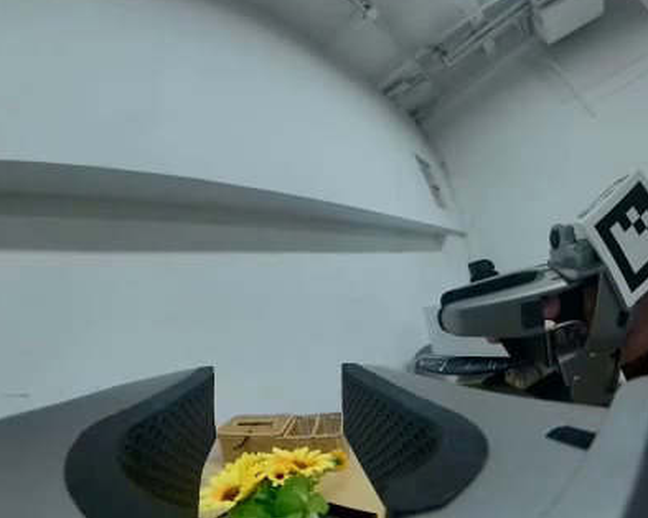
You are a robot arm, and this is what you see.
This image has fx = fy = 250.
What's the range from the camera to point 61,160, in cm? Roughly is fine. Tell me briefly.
Measured from the camera, point 61,160 is 33 cm away.

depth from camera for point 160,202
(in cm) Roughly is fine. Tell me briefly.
From the lens, point 160,202 is about 61 cm away.

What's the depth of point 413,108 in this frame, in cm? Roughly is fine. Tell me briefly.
Point 413,108 lies at roughly 254 cm from the camera.

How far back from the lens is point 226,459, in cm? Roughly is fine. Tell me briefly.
In this image, the depth of point 226,459 is roughly 50 cm.

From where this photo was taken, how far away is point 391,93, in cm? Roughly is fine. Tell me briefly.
In camera coordinates, point 391,93 has a depth of 224 cm.

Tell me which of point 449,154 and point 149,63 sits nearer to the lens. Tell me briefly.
For point 449,154 versus point 149,63, closer to the camera is point 149,63.

